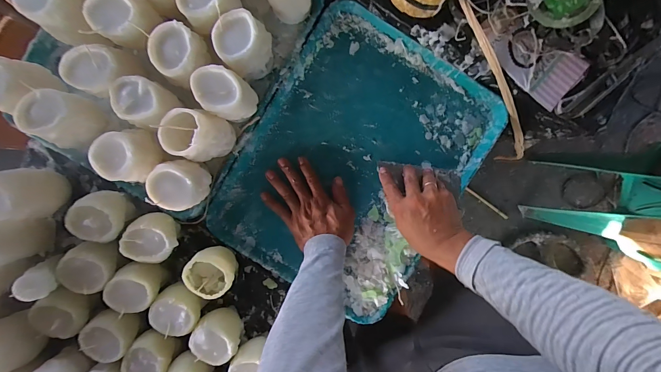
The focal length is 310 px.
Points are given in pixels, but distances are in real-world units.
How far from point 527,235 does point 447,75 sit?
0.98 m

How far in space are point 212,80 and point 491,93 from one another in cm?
42.6

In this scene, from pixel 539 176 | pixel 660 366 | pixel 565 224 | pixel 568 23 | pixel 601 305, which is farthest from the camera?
pixel 539 176

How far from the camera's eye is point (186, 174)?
1.371 ft

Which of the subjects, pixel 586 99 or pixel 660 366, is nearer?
pixel 660 366

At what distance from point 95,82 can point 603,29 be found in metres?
0.71

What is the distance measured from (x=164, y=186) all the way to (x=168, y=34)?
0.20 meters

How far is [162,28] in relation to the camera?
397 millimetres

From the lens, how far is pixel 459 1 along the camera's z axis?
0.43m

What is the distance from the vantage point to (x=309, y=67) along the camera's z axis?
1.652ft

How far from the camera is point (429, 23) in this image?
0.45 meters

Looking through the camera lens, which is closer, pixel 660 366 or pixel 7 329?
pixel 660 366

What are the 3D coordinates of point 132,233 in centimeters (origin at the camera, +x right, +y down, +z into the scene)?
(-29.7, 7.2, 45.9)

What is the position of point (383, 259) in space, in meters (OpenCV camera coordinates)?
(0.088, 0.122, 0.509)

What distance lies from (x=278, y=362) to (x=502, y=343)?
1.053 ft

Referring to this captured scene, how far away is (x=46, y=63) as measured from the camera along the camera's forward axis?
1.643 feet

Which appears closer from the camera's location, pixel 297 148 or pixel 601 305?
pixel 601 305

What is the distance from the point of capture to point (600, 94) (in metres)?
0.46

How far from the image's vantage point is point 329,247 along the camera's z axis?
0.46m

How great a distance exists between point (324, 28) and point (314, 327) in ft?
1.44

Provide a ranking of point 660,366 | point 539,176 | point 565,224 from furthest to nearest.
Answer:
point 539,176 > point 565,224 > point 660,366

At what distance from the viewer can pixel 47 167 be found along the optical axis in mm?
516

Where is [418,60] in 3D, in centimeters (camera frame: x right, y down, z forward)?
(14.4, -20.6, 50.3)
